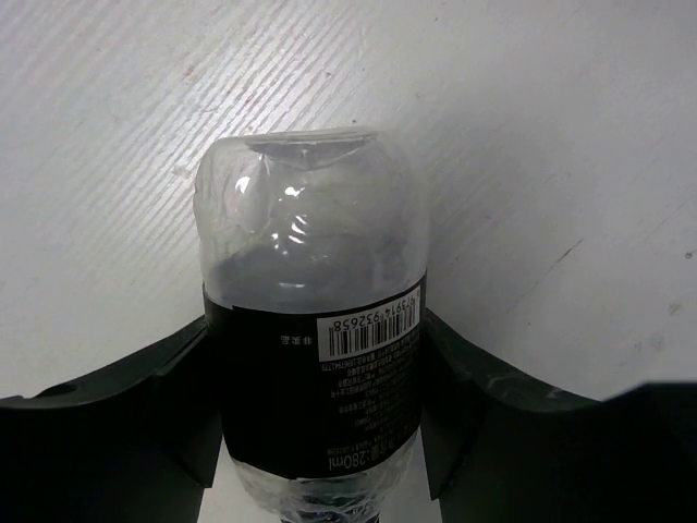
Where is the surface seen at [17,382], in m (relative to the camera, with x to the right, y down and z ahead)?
(-0.123, 0.045, 0.161)

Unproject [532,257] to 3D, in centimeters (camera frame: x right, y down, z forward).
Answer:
(7.2, -0.3, 16.0)

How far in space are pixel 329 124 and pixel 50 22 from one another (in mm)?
94

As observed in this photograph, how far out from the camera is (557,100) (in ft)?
0.486

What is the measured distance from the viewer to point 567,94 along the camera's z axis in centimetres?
14.8

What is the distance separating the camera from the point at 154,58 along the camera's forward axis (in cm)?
13.9

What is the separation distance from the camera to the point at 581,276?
0.162 metres

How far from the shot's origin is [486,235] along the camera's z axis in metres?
0.157

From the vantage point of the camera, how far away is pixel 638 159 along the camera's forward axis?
0.504ft

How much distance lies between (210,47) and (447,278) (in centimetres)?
11.4

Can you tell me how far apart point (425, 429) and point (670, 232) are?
12.3 centimetres

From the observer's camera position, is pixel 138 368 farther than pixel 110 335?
No

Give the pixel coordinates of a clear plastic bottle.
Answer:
[310, 241]

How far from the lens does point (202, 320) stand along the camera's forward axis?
12.5 centimetres

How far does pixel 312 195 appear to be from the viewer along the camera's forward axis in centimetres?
10.1

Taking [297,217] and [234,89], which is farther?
[234,89]

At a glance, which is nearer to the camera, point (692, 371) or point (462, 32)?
point (462, 32)

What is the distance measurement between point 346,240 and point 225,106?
78mm
